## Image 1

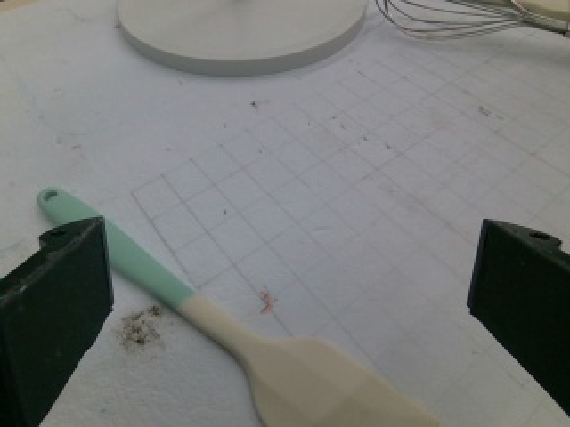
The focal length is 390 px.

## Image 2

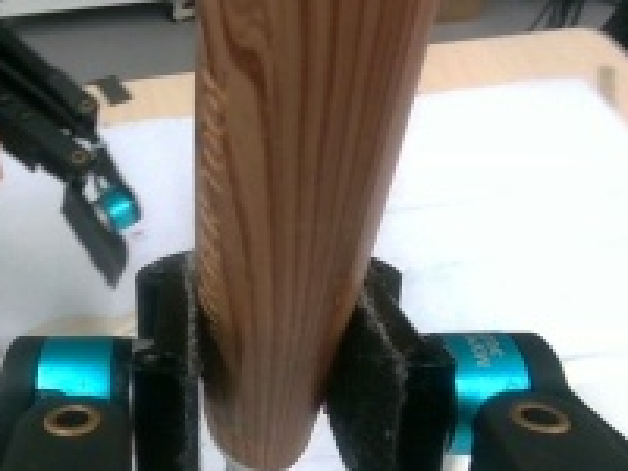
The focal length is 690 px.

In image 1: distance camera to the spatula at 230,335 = 6.3 inches.
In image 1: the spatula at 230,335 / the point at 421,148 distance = 6.0 inches.
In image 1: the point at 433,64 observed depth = 11.2 inches.
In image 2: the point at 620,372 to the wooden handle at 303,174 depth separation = 11.9 inches.
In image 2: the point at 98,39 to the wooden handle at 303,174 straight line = 78.0 inches.
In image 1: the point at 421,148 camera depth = 9.1 inches.
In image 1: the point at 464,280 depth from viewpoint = 7.2 inches.
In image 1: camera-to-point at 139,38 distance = 10.9 inches.
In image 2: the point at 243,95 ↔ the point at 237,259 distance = 0.8 inches.
